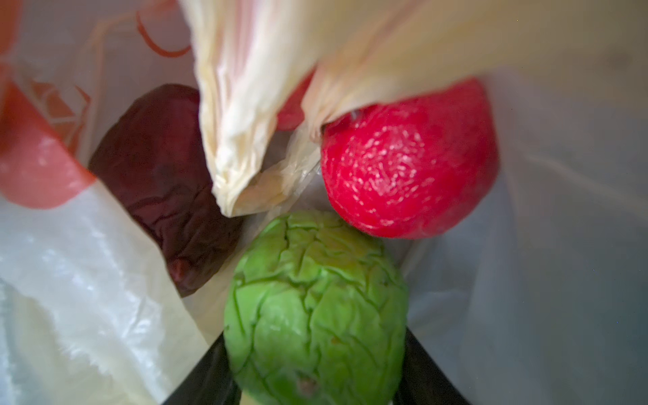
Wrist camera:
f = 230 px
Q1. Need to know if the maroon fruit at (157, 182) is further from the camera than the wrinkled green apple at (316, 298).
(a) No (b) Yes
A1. b

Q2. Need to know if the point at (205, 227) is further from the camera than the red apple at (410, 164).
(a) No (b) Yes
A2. b

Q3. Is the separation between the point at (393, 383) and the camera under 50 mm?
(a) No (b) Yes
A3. a

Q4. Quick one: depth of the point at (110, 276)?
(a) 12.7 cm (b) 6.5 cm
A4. b

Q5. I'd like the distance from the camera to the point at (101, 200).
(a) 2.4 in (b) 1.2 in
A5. a

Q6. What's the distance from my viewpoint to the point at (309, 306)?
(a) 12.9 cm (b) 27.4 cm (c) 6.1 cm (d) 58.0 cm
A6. c

